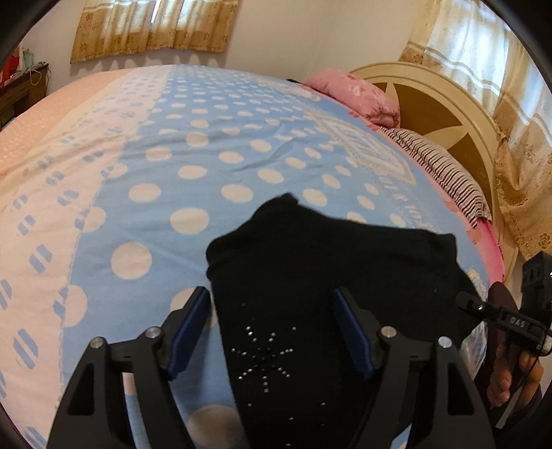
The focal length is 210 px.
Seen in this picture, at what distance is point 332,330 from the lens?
115 millimetres

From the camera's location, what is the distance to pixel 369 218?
241 millimetres

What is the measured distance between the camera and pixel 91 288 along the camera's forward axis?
0.317ft

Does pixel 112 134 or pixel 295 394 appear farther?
pixel 112 134

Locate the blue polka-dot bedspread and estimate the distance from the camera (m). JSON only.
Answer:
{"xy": [173, 155], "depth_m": 0.210}

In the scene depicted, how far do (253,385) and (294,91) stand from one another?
0.983 m

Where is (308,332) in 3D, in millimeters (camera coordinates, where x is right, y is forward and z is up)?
(23, 113, -57)

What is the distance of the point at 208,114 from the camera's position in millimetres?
319

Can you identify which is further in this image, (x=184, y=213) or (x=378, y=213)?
(x=378, y=213)

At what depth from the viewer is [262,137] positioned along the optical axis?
0.300 m

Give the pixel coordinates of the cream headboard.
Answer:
(449, 114)

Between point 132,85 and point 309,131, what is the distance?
20.98 inches

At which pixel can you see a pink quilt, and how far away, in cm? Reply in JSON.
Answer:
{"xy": [355, 93], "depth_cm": 84.3}

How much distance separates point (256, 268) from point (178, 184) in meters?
0.114

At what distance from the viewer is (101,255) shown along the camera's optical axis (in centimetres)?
11.3

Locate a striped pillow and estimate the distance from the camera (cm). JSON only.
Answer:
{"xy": [445, 173], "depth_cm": 57.4}

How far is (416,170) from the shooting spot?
1.748 feet

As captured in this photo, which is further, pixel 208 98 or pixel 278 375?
pixel 208 98

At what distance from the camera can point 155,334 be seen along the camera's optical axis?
6.8 cm

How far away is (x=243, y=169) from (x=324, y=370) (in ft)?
0.679

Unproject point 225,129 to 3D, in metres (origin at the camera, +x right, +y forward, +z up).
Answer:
(-0.067, 0.288, 0.162)
